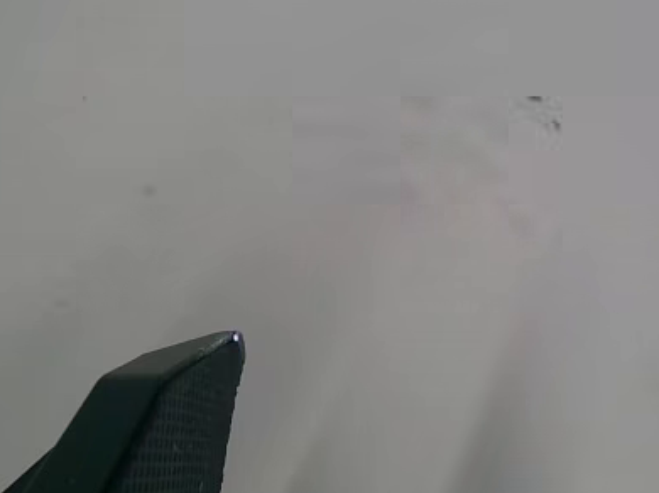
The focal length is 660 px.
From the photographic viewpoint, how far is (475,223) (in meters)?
0.183

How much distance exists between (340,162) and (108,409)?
121 mm

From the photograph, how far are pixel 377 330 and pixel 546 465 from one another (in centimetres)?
4.9

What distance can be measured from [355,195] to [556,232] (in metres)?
0.061

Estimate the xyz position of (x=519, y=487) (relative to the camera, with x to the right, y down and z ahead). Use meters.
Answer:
(0.042, 0.053, 0.141)

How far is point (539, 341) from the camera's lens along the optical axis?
6.49 inches

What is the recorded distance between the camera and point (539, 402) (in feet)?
0.505

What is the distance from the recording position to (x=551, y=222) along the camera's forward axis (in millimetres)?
192

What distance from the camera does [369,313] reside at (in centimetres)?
15.7

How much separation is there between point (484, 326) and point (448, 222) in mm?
32

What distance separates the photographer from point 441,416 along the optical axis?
0.147 metres

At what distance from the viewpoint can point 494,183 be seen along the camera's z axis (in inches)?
7.67

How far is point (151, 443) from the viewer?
0.068 metres

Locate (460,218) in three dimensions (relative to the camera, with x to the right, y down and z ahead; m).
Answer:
(0.036, -0.007, 0.183)

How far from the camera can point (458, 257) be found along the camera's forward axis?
0.573ft

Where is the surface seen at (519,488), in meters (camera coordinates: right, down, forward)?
(0.042, 0.053, 0.141)

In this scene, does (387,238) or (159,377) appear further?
(387,238)

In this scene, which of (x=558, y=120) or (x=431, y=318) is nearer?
(x=431, y=318)

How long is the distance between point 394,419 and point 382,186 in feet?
0.217

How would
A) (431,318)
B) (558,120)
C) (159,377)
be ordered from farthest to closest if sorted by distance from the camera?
1. (558,120)
2. (431,318)
3. (159,377)

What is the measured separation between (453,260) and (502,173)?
0.134 ft

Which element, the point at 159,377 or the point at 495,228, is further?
the point at 495,228

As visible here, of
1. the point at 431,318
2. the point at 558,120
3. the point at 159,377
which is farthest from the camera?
the point at 558,120
